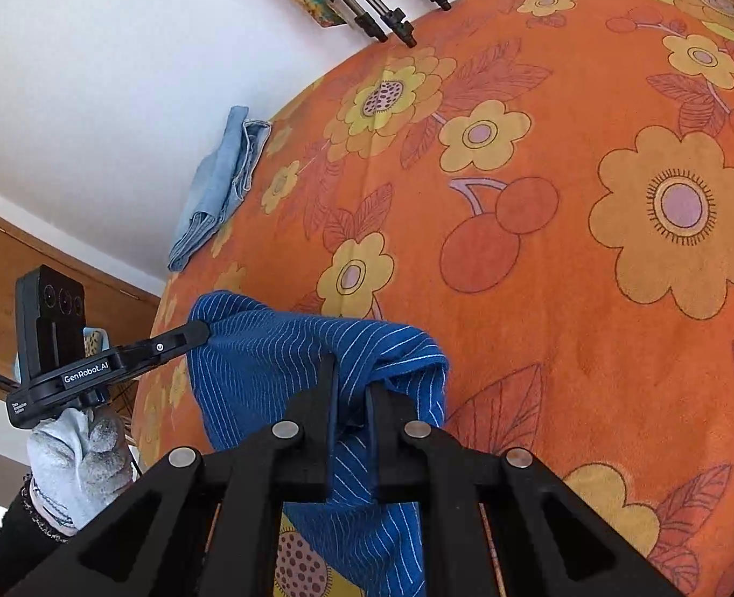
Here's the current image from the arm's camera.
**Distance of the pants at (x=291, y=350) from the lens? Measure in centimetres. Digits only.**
15.6

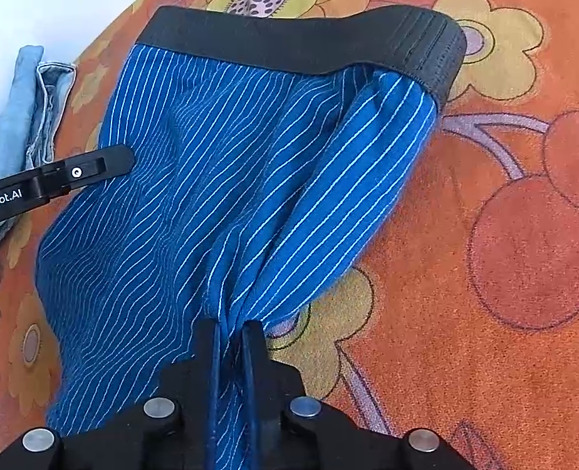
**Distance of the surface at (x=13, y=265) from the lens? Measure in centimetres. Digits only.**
29.8

